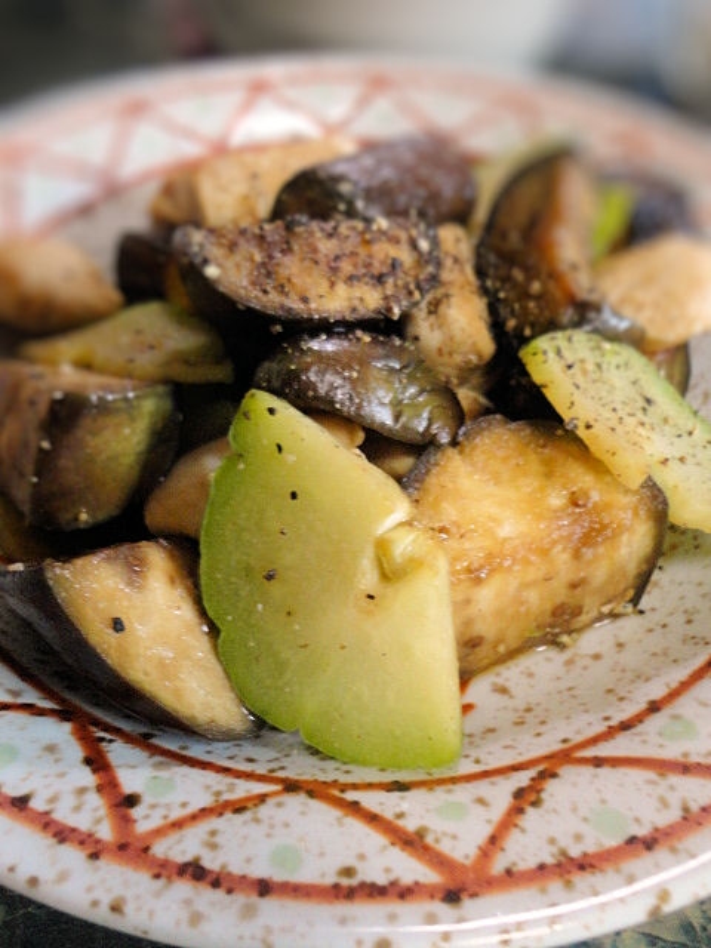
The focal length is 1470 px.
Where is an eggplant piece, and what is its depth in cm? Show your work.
Location: (541, 270)
Opposite edges: (526, 415), (553, 151)
Span in the image = sqrt((553 - 526)^2 + (415 - 151)^2) = 265 px
Real span: about 4.3 cm
Distance = focal length * real span / span in the image = 1470 * 4.3 / 265 = 23.9 cm
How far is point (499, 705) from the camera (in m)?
0.210
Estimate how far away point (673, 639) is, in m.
0.212
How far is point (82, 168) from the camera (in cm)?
30.9
